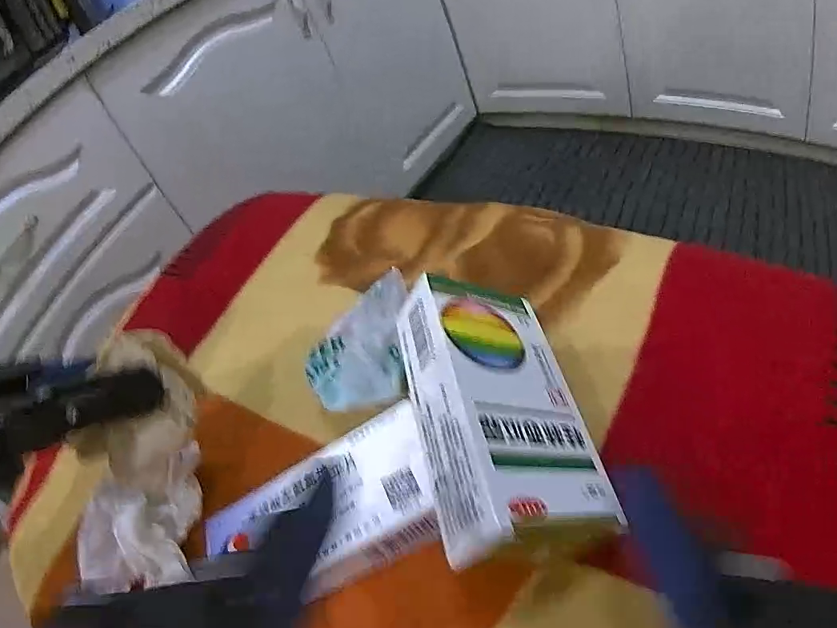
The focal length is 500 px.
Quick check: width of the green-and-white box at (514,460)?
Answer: 5.2 cm.
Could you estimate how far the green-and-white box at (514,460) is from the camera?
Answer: 13.7 cm.
